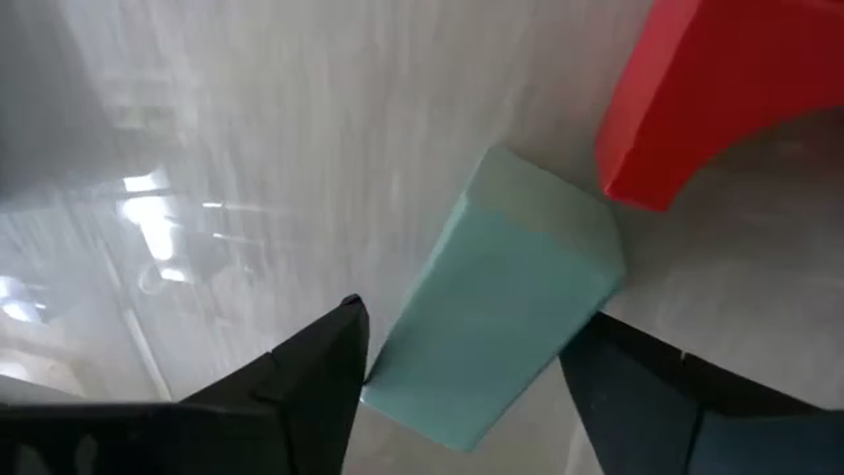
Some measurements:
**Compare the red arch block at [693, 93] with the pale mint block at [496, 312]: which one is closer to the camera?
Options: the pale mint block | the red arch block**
the red arch block

